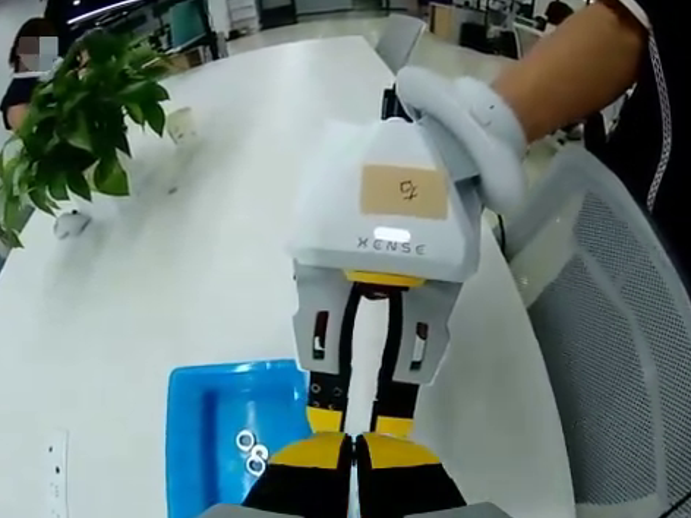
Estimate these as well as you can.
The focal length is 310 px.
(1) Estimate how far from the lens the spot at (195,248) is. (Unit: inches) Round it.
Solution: Around 15 inches.
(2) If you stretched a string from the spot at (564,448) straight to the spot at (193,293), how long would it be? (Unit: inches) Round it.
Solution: Around 17 inches.
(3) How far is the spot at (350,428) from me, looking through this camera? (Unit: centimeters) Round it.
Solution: Around 24 centimeters.
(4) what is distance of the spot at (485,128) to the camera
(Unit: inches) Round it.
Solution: Around 3 inches.
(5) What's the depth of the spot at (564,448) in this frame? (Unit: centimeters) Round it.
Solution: Around 20 centimeters.
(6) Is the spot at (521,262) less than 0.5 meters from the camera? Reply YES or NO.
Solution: YES.
